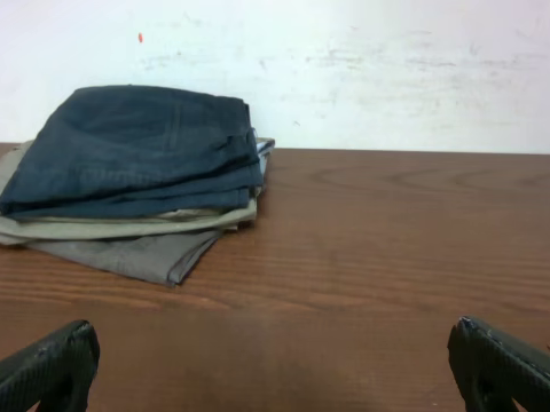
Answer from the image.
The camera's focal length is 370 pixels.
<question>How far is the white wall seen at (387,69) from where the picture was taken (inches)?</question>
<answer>20.9</answer>
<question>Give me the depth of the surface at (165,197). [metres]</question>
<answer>0.369</answer>
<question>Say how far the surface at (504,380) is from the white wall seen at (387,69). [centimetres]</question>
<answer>52.4</answer>
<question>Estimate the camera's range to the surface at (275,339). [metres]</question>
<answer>0.290</answer>
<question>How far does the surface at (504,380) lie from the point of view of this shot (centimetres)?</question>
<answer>7.5</answer>
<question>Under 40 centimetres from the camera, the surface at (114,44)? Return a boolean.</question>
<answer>false</answer>
